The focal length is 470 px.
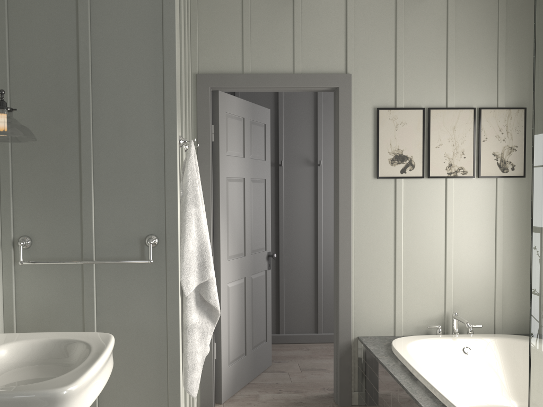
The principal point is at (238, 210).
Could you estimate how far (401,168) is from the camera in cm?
308

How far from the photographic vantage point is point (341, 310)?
3.09m

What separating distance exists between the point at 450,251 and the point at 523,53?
1.39 meters

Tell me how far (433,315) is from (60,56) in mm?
2716

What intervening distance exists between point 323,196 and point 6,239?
3.00 metres

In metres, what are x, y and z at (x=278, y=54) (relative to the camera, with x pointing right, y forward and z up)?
(0.26, 3.04, 1.02)

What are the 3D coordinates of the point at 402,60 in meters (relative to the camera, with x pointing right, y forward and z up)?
(1.07, 3.06, 0.98)

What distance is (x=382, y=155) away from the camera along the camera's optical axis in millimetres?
3071

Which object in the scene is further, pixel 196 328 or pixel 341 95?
pixel 341 95

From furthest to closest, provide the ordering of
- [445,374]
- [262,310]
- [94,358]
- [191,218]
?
[262,310] → [445,374] → [191,218] → [94,358]

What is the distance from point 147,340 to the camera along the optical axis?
81.1 inches

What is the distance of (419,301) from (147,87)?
2253 millimetres

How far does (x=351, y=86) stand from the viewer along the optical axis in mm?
3054

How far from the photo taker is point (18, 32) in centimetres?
199

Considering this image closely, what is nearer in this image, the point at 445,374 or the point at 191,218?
the point at 191,218

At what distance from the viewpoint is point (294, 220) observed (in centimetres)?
440

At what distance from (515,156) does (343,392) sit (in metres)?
1.94

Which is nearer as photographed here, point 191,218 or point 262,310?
point 191,218

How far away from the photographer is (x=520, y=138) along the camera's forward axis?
309 cm

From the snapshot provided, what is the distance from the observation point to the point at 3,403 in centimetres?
124

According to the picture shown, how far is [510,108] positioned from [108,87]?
2.58 m

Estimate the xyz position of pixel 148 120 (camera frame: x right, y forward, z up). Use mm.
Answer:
(-388, 2025, 390)

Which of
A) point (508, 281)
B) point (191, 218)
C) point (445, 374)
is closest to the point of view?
point (191, 218)
